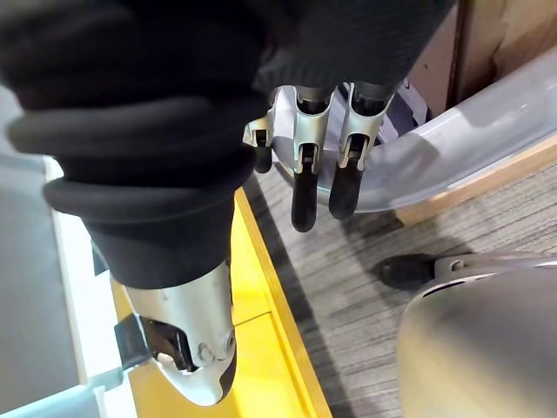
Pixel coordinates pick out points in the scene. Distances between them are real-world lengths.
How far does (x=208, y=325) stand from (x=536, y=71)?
14.8cm

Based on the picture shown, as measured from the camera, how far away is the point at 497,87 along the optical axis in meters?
0.110

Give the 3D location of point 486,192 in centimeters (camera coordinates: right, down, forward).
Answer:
(40.7, -4.6, 50.3)

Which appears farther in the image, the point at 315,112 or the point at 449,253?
the point at 449,253

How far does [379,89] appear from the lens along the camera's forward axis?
0.092 meters

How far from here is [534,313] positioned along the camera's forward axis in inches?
4.09

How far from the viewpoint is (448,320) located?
0.410 feet

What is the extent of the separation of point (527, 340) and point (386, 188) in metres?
0.077

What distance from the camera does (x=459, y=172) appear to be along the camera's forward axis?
11.9 cm

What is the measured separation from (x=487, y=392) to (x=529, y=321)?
36mm

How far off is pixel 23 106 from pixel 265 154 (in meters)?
0.116

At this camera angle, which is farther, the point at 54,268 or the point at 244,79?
the point at 54,268

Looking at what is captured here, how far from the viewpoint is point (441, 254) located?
53.3 centimetres

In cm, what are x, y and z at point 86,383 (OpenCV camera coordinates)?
(-60.1, 54.0, 84.5)

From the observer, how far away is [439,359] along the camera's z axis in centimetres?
11.2

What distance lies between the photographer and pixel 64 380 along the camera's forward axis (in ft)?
2.633

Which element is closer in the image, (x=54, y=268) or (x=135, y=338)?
(x=135, y=338)

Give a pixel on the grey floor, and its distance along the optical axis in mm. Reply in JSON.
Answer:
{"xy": [349, 287], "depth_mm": 618}
